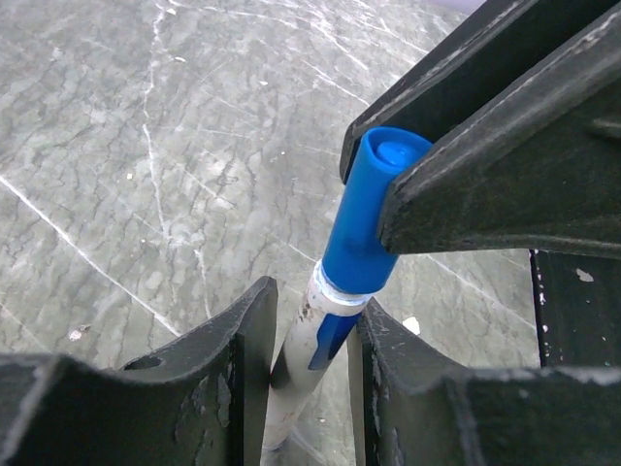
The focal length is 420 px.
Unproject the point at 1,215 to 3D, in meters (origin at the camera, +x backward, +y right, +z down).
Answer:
(-0.219, -0.158, -0.009)

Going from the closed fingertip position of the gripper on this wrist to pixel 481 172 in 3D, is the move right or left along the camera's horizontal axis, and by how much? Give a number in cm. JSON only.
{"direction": "right", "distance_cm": 2.6}

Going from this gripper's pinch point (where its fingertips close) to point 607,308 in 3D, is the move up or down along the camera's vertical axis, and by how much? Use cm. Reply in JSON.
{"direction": "down", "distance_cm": 2.7}

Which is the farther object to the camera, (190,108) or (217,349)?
(190,108)

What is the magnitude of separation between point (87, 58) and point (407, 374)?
1.098ft

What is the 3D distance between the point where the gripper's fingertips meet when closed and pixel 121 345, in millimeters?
99

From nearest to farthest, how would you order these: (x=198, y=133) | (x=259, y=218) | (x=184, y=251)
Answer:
(x=184, y=251)
(x=259, y=218)
(x=198, y=133)

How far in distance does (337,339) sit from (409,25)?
0.43 meters

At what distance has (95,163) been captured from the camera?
0.25 m

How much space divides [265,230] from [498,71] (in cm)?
17.8

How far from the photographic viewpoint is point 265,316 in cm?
11.6

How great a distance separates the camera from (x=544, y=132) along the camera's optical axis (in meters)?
0.06

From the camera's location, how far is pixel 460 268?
0.811ft

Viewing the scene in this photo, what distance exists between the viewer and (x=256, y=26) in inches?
14.96

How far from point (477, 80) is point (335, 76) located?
295mm

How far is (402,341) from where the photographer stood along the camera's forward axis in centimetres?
8.7

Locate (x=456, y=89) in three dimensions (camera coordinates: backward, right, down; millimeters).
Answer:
(-76, 27, -26)

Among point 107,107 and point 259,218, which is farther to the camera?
point 107,107

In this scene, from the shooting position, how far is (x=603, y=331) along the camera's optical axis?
0.23 meters

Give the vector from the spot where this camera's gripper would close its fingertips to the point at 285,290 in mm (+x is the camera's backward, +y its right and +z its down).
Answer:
(-70, -13, 12)

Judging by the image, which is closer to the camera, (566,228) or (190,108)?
(566,228)

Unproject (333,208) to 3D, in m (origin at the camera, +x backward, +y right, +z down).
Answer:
(-0.260, 0.014, -0.015)

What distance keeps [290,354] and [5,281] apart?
161 millimetres

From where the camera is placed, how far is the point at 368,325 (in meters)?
0.10

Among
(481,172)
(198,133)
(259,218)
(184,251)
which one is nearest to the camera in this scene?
(481,172)

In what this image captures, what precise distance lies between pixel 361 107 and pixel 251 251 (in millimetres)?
165

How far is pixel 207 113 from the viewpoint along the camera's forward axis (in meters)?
0.29
